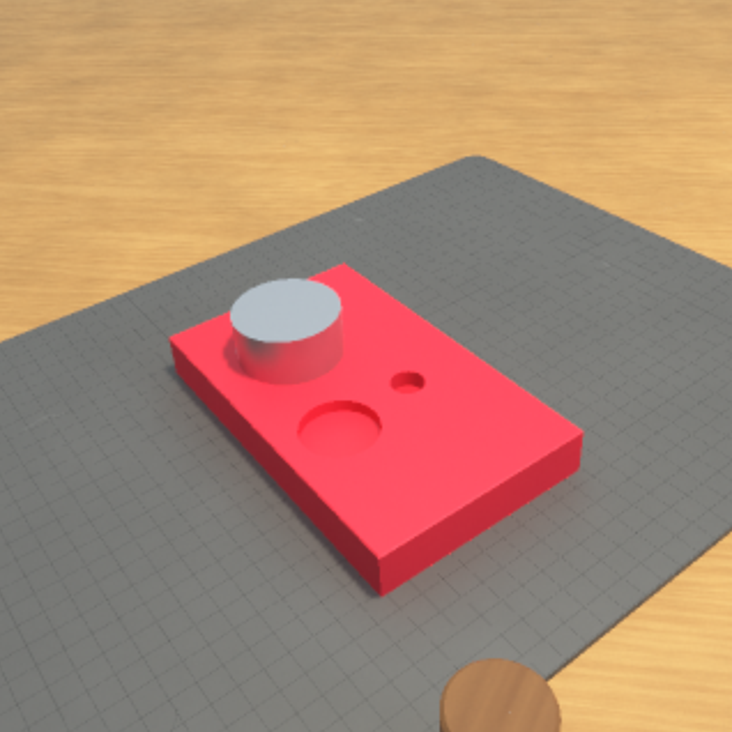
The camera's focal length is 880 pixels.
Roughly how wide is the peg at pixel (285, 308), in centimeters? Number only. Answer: 4.1
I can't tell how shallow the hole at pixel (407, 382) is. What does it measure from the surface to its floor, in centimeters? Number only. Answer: 0.7
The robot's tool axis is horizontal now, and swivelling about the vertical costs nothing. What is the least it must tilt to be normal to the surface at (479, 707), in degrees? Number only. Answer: 90
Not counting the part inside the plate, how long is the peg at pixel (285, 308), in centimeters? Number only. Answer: 2.0
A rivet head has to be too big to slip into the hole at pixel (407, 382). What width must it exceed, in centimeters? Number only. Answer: 1.3
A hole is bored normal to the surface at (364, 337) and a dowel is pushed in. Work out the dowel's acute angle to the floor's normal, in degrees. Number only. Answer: 0
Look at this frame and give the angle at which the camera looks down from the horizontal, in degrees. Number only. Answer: 38
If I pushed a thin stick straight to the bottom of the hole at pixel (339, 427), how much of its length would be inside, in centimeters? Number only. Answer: 0.5
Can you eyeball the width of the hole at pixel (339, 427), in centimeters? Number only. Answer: 2.9
